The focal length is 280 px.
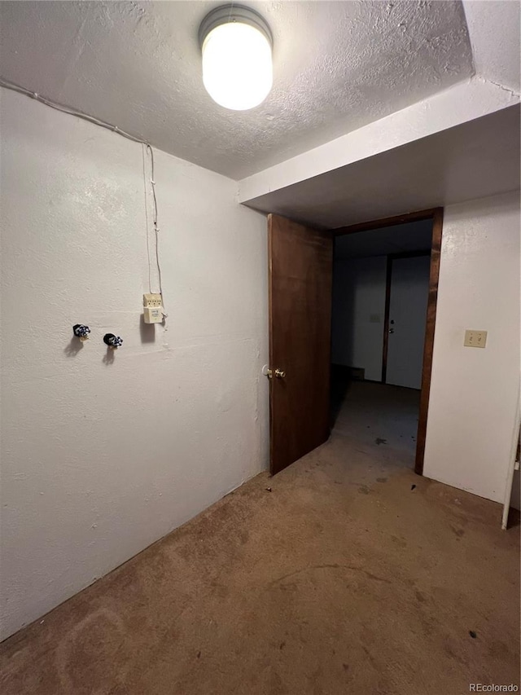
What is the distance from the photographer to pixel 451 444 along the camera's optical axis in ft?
6.57

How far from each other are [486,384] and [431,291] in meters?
0.71

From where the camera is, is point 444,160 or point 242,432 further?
point 242,432

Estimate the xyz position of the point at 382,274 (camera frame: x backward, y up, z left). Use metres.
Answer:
(-4.35, 1.12, -1.89)

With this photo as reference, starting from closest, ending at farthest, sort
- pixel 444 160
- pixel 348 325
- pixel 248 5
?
1. pixel 248 5
2. pixel 444 160
3. pixel 348 325

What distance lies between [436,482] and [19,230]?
280 cm

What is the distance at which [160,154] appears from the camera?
55.6 inches

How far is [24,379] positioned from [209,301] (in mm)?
944

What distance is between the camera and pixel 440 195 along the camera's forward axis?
1698 millimetres

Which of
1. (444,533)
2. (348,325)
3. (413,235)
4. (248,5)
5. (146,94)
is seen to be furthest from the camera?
(348,325)

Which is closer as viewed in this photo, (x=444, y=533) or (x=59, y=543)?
(x=59, y=543)

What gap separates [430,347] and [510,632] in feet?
4.81

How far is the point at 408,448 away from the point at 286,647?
1.90m

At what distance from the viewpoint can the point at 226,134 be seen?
1.28 meters

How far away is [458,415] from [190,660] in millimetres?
1997

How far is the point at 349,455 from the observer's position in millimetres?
2424

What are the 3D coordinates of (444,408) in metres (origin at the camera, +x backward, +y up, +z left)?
(-2.01, -0.44, -1.32)

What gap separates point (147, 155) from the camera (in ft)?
4.46

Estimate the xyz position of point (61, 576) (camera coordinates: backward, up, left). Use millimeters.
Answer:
(-1236, -1007, 876)

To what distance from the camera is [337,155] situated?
51.8 inches

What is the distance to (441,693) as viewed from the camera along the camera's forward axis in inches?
37.2

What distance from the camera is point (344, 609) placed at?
1.22 meters

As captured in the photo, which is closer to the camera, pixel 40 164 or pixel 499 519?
pixel 40 164
